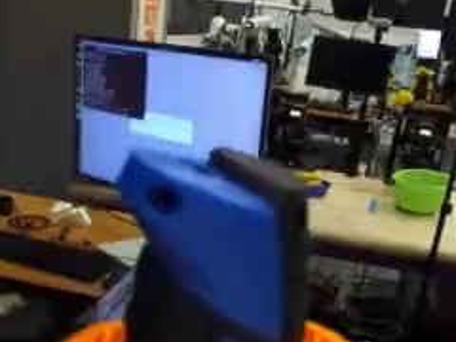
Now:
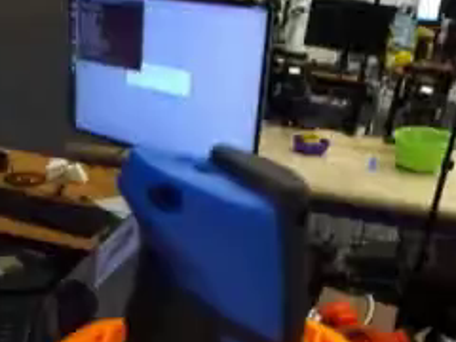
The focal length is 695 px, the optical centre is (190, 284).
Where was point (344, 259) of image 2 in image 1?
[345, 298]
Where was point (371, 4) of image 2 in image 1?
[371, 44]
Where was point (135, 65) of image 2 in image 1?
[139, 113]
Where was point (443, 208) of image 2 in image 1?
[442, 250]
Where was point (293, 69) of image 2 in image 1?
[294, 112]
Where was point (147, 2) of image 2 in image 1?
[150, 53]
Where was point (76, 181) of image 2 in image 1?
[80, 225]
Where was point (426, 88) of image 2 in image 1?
[425, 131]
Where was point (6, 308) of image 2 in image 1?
out of view
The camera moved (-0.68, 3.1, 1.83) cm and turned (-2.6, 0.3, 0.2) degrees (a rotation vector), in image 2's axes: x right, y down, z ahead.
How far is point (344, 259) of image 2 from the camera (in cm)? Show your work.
Same point in image 1: (345, 298)
Lens distortion: small
With the camera's turn undone = (345, 298) rotated by (2.6, -0.3, -0.2) degrees = (341, 266)
Parallax in y = 266 - 259 = 7 px, too small to triangulate
Estimated depth ~ 292.6 cm
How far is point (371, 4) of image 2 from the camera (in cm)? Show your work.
Same point in image 1: (371, 44)
Lens distortion: small
With the camera's turn undone = (371, 44) rotated by (2.6, -0.3, -0.2) degrees = (369, 8)
Parallax in y = 8 - 4 = 4 px, too small to triangulate
Estimated depth ~ 482.1 cm
